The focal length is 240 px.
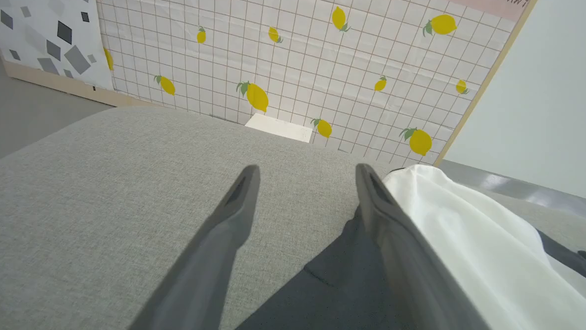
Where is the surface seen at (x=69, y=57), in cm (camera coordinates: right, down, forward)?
(-82.0, -39.2, 86.0)

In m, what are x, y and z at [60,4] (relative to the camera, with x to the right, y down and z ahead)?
(-0.767, -0.528, 0.751)

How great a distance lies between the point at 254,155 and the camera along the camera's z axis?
299mm

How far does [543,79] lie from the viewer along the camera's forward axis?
0.77m

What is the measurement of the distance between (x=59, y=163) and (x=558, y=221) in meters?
0.60

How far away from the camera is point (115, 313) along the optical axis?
144 millimetres

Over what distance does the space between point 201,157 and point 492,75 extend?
0.79 m

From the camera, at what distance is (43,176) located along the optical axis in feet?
0.72

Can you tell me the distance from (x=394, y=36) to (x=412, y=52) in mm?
66

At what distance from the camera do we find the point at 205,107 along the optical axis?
87.2 cm

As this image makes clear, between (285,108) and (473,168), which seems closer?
(285,108)

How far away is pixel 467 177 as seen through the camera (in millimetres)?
1019

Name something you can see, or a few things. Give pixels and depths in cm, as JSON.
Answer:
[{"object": "sleeve", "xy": [338, 283], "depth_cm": 18.0}, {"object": "small white box", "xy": [279, 127], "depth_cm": 80.1}]

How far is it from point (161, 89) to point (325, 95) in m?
0.58

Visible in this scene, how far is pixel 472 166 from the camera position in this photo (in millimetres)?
1001

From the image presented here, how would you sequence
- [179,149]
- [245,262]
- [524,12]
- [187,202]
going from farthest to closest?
[524,12], [179,149], [187,202], [245,262]

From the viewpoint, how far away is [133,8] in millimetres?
725

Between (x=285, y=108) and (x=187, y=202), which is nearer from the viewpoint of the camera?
(x=187, y=202)
